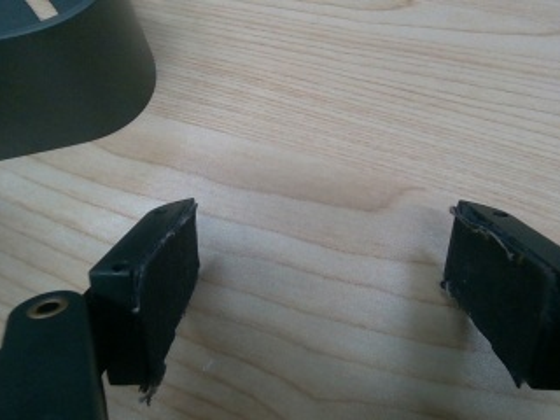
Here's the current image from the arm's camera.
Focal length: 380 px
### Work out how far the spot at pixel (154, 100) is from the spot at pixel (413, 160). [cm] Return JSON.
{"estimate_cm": 9.3}

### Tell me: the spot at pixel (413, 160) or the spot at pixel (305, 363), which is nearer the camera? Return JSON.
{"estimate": "spot at pixel (305, 363)"}

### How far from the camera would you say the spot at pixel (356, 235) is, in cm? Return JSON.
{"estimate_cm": 11.1}

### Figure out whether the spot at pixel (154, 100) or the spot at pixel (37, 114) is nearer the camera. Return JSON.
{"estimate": "spot at pixel (37, 114)"}

